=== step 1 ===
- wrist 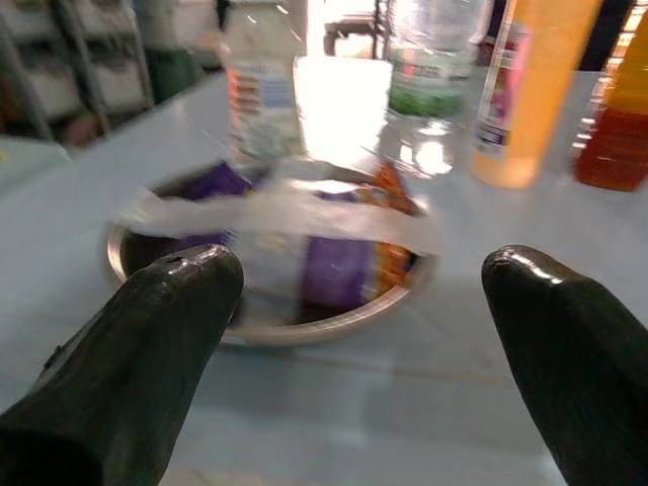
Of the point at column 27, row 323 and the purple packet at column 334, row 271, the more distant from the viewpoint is the point at column 27, row 323.
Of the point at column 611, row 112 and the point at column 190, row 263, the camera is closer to the point at column 190, row 263.
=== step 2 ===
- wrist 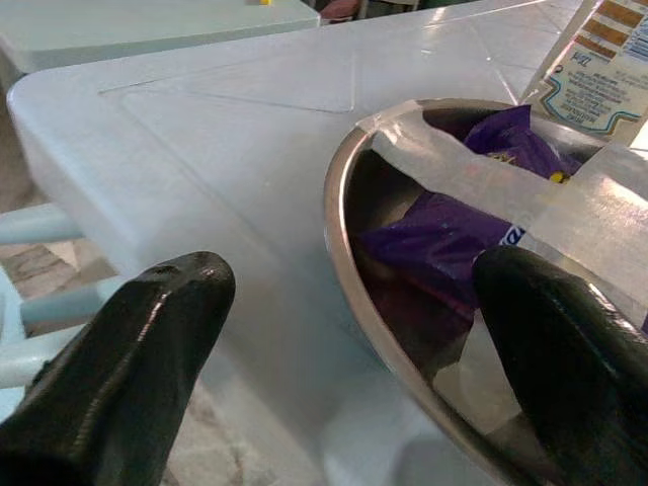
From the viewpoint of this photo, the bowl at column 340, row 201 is 13.0 centimeters away.
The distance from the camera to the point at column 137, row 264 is 11.7 centimeters.
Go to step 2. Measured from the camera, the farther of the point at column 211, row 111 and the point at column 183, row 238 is the point at column 211, row 111.
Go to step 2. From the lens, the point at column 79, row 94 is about 18.1 centimeters away.
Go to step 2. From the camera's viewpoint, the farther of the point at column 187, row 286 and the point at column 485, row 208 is the point at column 485, row 208.
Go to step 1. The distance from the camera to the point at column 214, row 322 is 8.8 centimeters.
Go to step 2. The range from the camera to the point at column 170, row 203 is 14.1 centimeters.
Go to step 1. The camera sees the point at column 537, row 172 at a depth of 35.5 centimeters.
